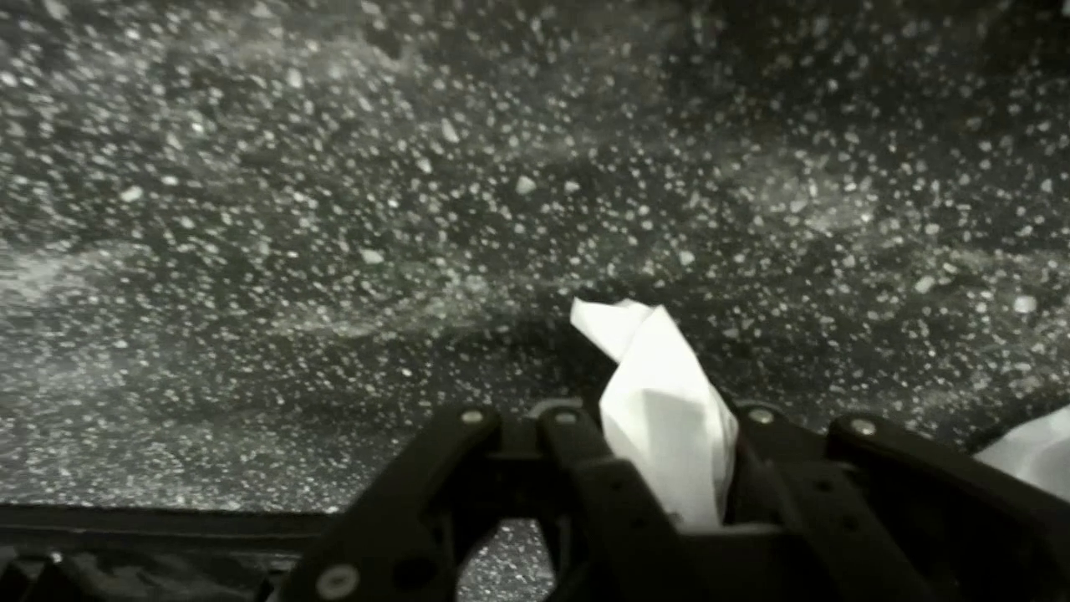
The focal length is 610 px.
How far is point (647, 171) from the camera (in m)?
0.140
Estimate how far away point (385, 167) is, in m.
0.147
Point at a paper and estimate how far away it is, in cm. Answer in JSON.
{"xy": [670, 425], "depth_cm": 12.5}
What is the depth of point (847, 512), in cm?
9.1
